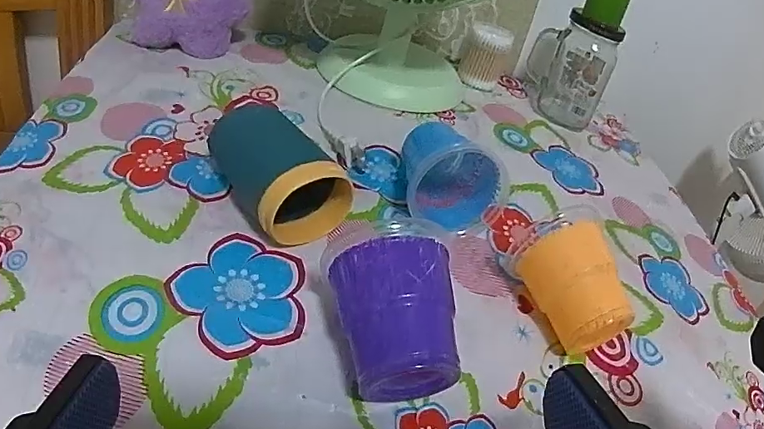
(1) How long would the purple cup at (389, 276) be if I held it up to a ruler, in centimetres? Leave out the unit.
Solution: 9.5
(2) Identify the one closer to the camera: the purple cup at (389, 276) or the green lid at (606, 2).
Solution: purple cup
(3) check: width of the purple cup at (389, 276) < 2.7 centimetres? Return a boolean.
Solution: false
(4) Using depth, how far is the purple cup at (389, 276) from the green lid at (606, 2), in centimetres? Leave out the unit.
Solution: 46.9
